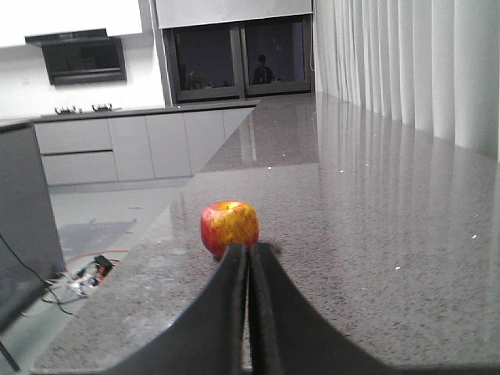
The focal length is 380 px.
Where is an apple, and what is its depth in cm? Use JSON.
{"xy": [230, 222], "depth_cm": 44.1}
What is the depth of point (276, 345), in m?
0.07
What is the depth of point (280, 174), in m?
0.85
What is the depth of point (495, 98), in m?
0.86
